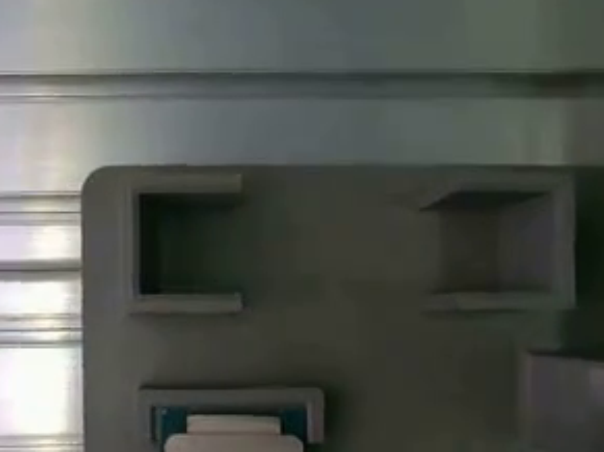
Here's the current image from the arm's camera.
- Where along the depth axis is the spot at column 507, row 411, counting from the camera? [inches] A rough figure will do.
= 11
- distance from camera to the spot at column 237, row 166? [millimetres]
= 268
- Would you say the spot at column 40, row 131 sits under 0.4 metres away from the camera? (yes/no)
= Yes
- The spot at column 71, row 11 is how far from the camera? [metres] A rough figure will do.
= 0.27
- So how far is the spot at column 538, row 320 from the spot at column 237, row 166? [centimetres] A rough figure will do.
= 11
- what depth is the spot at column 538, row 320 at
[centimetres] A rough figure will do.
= 28
